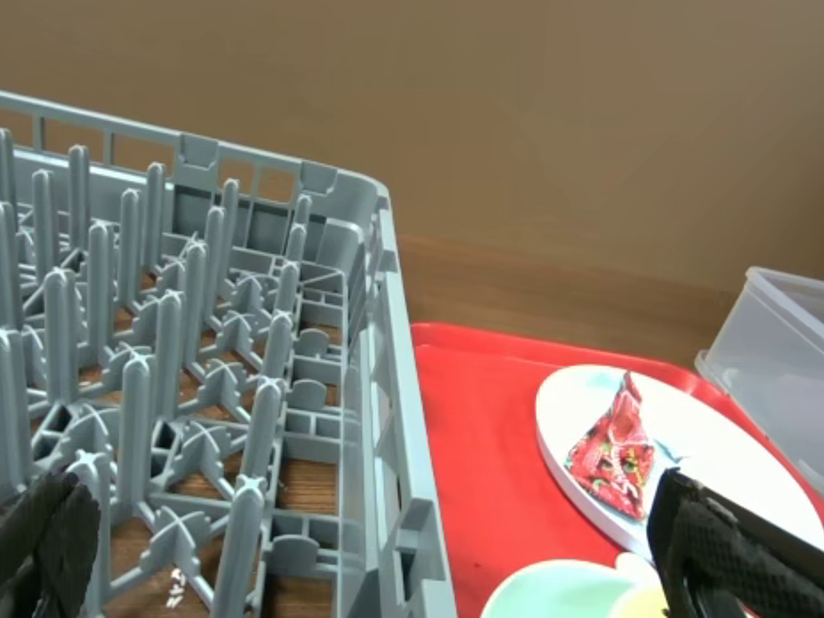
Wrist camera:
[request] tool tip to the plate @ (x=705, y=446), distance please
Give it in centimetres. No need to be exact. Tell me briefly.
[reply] 41 centimetres away.
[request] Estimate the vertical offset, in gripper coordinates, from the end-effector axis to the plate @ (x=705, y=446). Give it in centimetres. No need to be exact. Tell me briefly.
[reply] It's 21 centimetres down.
